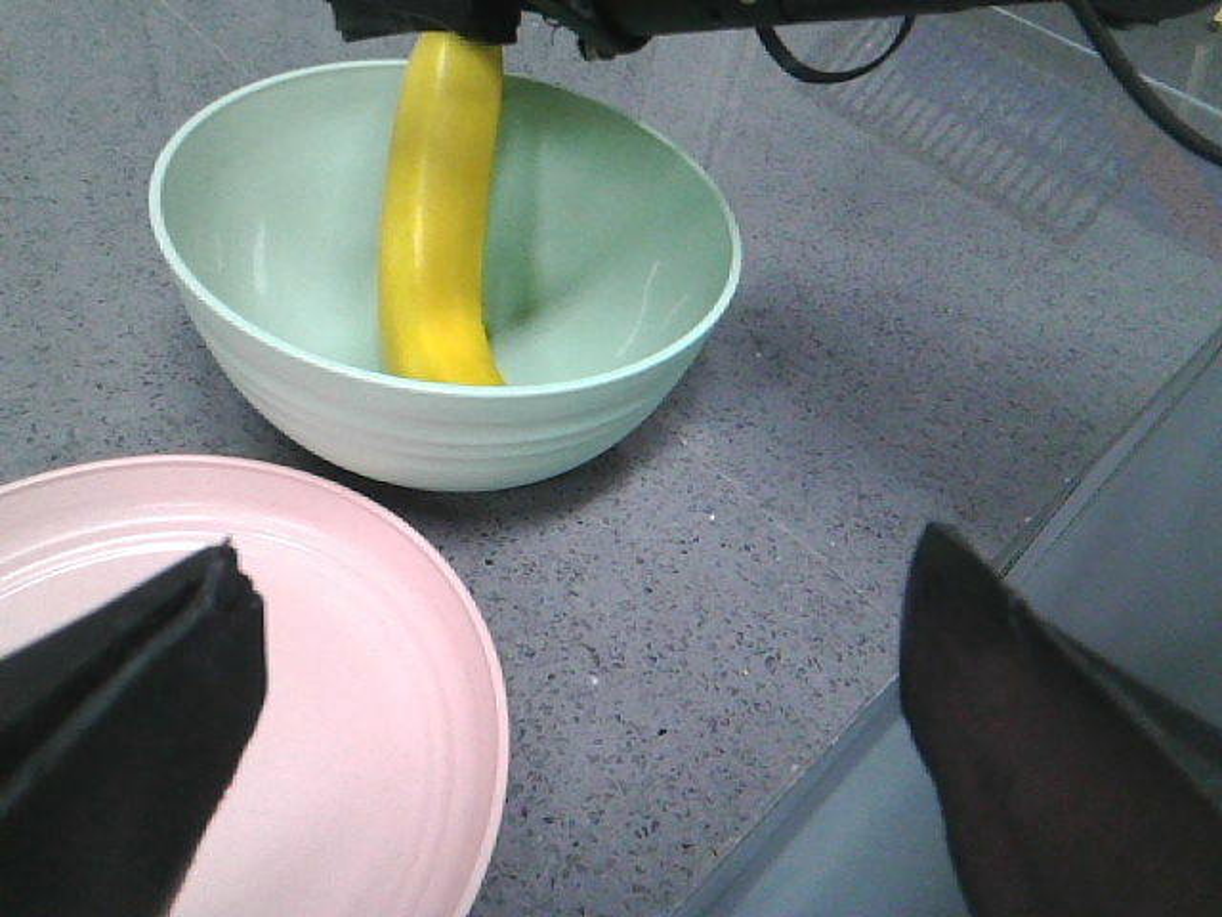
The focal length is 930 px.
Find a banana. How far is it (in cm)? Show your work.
Location: (438, 211)
Edges: (384, 209), (487, 209)
Size in pixels = 487 - 384 = 103 px
Real size: about 3.8 cm
Distance = focal length * real size / size in pixels = 930 * 3.8 / 103 = 34.3 cm
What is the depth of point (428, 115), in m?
0.34
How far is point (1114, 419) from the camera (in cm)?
46.0
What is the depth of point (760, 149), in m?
0.60
